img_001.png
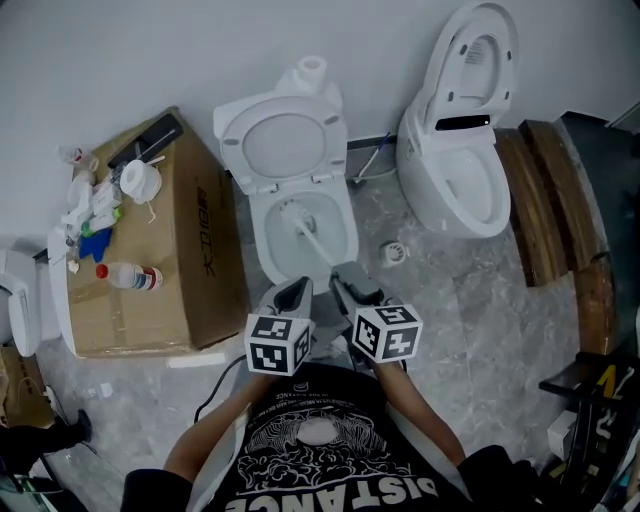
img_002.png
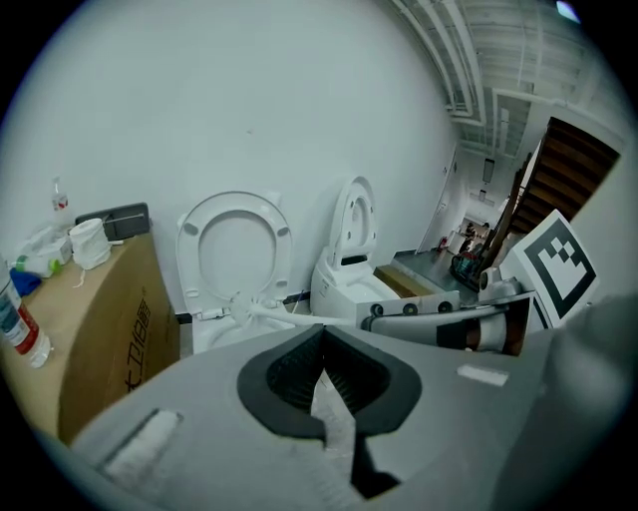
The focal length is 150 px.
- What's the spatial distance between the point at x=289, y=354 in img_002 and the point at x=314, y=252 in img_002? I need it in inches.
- 38.0 inches.
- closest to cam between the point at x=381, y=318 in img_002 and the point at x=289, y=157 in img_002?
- The point at x=381, y=318 in img_002.
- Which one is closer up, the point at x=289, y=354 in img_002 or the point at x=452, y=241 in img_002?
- The point at x=289, y=354 in img_002.
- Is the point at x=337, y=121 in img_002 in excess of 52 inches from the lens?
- No.
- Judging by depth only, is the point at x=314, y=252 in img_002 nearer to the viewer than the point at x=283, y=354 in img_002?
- No.
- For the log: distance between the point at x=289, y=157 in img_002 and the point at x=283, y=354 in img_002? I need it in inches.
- 30.7 inches.
